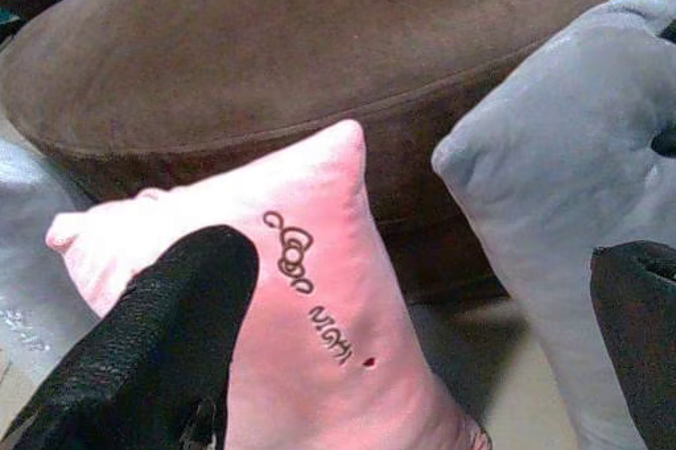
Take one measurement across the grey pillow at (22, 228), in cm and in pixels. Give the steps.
Real size ≈ 22.4 cm
Edges: (22, 149), (22, 368)
Size in the image = 368 - 149 = 219 px
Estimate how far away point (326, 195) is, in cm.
35.5
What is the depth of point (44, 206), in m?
0.458
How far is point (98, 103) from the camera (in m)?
0.448
